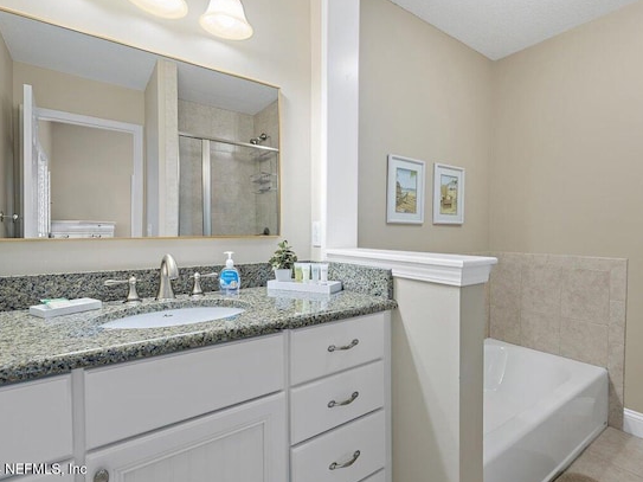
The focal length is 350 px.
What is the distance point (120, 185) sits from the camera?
4.55 ft

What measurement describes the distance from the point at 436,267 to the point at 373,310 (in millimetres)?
286

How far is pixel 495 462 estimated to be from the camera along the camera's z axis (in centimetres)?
136

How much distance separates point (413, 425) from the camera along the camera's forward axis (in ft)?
4.35

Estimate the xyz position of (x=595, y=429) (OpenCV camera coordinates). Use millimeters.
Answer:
(1648, 1133, 2060)

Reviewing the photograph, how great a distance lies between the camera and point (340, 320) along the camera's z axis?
1.22 m

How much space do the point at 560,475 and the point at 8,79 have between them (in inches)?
114

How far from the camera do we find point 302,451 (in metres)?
1.13

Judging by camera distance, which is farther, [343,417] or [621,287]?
[621,287]

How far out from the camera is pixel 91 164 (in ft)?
4.38

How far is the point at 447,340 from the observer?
1.21m

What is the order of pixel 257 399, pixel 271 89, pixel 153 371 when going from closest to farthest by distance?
pixel 153 371 < pixel 257 399 < pixel 271 89

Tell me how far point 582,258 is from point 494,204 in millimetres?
761

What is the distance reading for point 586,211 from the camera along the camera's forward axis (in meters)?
2.28

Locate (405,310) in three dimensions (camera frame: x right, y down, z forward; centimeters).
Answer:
(33, 27, 136)

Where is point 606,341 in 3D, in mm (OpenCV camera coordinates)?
(1827, 644, 2183)

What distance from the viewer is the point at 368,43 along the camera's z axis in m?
2.12

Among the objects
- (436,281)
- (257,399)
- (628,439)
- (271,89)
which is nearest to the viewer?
(257,399)

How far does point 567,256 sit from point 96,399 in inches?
107

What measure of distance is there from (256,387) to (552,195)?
245 centimetres

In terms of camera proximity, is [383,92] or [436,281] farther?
[383,92]

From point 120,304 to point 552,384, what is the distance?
253 cm

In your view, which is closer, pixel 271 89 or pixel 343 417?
pixel 343 417
